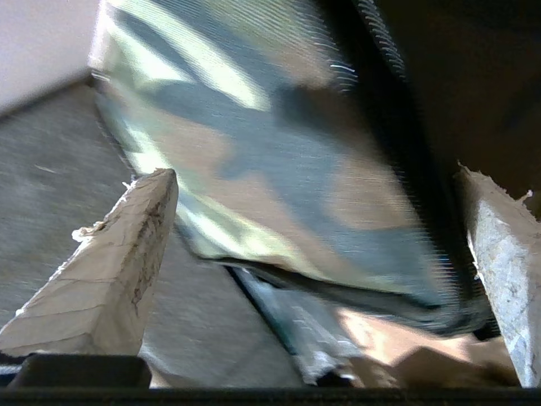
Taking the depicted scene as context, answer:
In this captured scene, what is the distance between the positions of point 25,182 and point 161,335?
0.35 metres

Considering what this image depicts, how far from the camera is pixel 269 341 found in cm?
79.4

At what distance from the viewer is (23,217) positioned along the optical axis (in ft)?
1.81

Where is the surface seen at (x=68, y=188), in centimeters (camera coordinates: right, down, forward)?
(-31.5, -2.2, 57.9)

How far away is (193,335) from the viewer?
711mm

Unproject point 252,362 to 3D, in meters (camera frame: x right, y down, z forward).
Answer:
(-0.038, 0.341, 0.774)

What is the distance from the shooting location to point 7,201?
1.784 ft

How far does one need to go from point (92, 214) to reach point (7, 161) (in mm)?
137

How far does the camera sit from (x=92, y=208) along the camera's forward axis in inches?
23.43

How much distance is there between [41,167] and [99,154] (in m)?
0.08

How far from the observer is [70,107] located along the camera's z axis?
1.912 ft

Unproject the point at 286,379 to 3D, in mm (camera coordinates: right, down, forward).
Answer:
(37, 398, 816)

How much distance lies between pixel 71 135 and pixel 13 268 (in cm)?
21.8

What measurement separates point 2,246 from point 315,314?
532 millimetres

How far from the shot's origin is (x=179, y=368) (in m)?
0.70

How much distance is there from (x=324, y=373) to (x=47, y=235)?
619 millimetres

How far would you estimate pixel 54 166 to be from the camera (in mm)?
570

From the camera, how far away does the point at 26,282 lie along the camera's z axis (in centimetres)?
55.6
